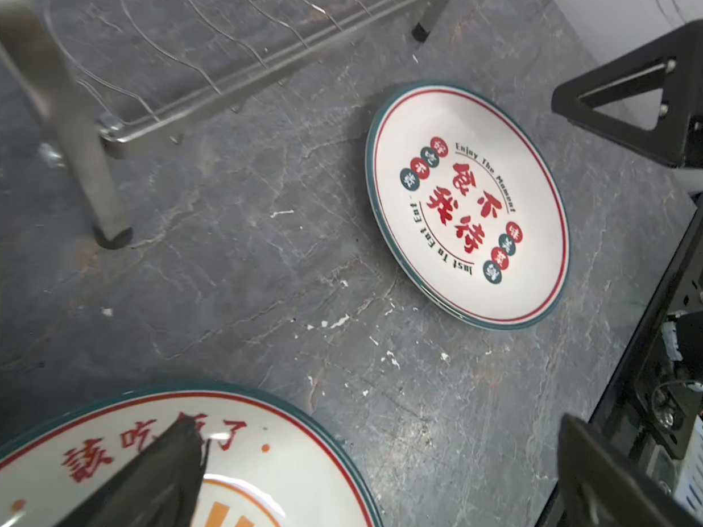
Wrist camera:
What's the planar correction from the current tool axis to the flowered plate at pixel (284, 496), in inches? Go 1.8 in to the left and 4.2 in down.
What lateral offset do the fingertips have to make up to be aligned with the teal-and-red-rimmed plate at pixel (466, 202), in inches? Roughly 3.0 in to the right.
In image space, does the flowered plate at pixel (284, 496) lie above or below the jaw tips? In the photo, the flowered plate at pixel (284, 496) is below the jaw tips.
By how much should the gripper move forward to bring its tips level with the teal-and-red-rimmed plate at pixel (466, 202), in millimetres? The teal-and-red-rimmed plate at pixel (466, 202): 230 mm.
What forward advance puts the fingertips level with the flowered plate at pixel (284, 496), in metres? About 0.047 m.
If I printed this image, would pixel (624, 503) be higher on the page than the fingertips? No.
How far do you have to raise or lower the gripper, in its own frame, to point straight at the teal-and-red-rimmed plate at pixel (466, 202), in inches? You'd move 1.9 in down.
